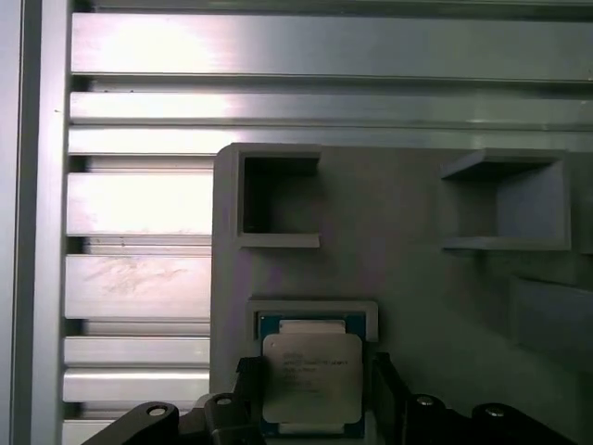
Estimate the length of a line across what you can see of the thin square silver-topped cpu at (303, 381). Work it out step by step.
Physical span ≈ 4.0 cm
Edges: (270, 381), (362, 381)
Apparent span = 362 - 270 = 92 px
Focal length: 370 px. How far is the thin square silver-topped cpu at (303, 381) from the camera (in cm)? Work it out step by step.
Depth = focal length × physical span / apparent span = 370 × 4.0 / 92 = 16.1 cm
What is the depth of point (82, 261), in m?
0.179
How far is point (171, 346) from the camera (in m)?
0.178
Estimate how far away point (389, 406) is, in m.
0.123
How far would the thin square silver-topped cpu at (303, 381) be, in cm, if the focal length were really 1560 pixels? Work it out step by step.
Depth = focal length × physical span / apparent span = 1560 × 4.0 / 92 = 67.8 cm
